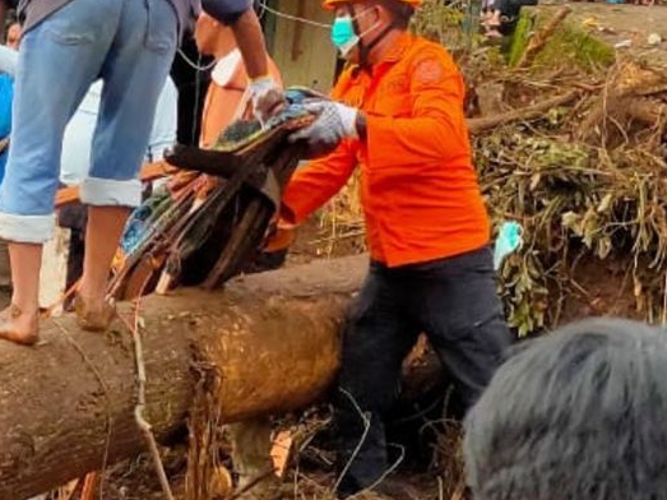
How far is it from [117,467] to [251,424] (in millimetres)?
536

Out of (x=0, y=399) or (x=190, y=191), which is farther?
(x=190, y=191)

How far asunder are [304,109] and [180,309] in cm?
79

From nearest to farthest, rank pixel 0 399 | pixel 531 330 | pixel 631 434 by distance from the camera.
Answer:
pixel 631 434 → pixel 0 399 → pixel 531 330

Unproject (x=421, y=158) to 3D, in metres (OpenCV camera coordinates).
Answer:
(0.29, -0.31, 4.49)

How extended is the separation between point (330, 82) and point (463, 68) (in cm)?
401

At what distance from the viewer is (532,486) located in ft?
4.86

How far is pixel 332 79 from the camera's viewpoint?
11646mm

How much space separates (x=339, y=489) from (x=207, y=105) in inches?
67.1

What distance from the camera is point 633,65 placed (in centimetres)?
678

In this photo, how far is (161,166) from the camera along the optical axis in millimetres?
4821

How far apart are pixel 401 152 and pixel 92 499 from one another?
5.35ft

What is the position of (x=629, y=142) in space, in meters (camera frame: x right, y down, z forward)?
(1.38, -0.51, 6.33)

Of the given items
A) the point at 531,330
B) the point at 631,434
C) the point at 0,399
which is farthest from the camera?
the point at 531,330

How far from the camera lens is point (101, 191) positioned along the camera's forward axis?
3.82 meters

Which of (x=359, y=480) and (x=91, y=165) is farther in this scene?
(x=359, y=480)

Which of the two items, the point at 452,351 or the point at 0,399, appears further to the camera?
the point at 452,351

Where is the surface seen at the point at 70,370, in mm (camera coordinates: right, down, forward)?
(-765, 352, 3781)

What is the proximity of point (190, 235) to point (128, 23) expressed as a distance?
96cm

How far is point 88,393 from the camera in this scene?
3.79 metres

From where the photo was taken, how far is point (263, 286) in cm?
486

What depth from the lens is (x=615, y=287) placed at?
587cm

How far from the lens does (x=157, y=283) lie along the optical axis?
4.72 meters
